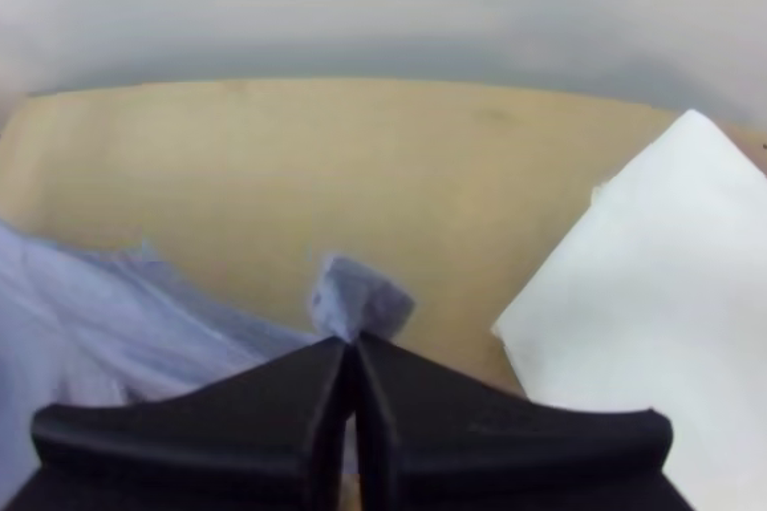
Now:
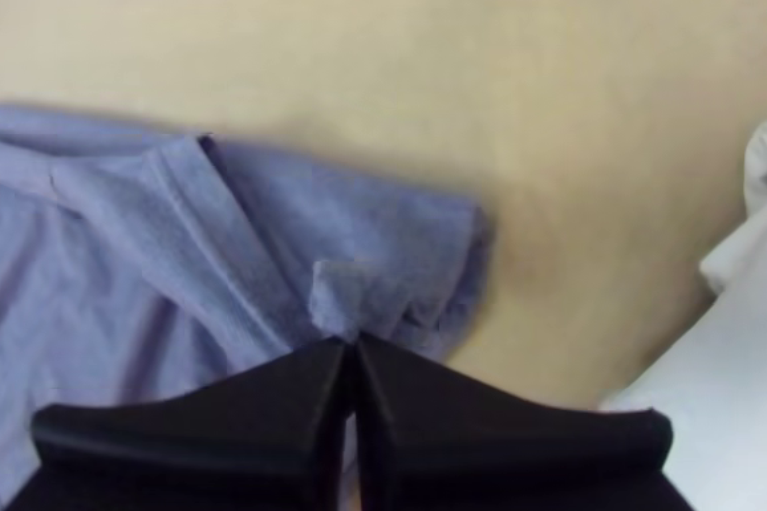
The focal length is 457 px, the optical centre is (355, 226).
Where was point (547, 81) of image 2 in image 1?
[465, 182]
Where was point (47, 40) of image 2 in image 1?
[170, 157]
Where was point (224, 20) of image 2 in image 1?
[293, 157]
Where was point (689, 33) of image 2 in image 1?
[554, 144]
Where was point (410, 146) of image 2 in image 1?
[392, 219]
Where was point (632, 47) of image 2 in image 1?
[516, 158]
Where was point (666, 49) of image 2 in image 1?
[538, 155]
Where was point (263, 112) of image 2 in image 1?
[315, 205]
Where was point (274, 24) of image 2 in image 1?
[321, 160]
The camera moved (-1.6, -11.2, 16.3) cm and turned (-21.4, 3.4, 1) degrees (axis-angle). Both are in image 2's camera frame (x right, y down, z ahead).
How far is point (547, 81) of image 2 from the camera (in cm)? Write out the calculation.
Same point in image 1: (465, 182)
Lens distortion: too large to triangulate
Estimated depth ≈ 18.9 cm
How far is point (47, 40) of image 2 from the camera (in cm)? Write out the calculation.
Same point in image 1: (170, 157)
Lens distortion: too large to triangulate
Estimated depth ≈ 26.3 cm
